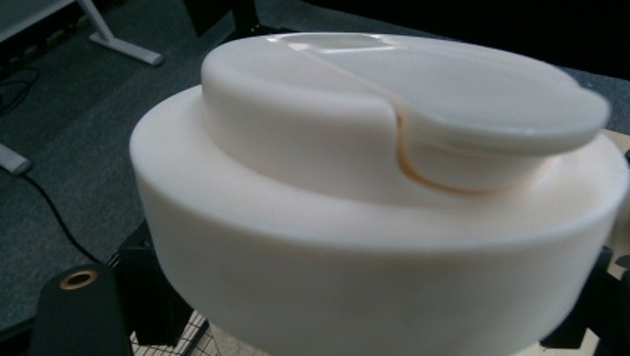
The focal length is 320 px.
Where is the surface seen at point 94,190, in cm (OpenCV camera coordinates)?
(-84.9, 4.8, 123.1)

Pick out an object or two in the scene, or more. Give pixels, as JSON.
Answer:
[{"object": "cap", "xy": [372, 186]}]

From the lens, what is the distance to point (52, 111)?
1492mm

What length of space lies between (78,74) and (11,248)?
3.110 ft

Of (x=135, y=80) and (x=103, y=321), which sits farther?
(x=135, y=80)

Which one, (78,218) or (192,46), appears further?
(192,46)

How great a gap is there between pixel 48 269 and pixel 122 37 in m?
1.33

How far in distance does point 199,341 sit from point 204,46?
172.4cm

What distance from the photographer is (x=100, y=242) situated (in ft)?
3.65

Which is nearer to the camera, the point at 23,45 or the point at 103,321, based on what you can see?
the point at 103,321

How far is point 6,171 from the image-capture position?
4.253ft

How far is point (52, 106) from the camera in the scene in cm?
151.4

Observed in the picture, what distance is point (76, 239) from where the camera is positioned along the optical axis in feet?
3.68

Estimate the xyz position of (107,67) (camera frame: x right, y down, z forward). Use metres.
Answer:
(-1.075, -0.575, 1.657)

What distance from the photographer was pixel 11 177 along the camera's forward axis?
1.28m

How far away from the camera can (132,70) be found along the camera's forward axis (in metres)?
1.63

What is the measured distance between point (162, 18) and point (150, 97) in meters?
0.69

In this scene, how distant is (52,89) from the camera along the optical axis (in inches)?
62.34
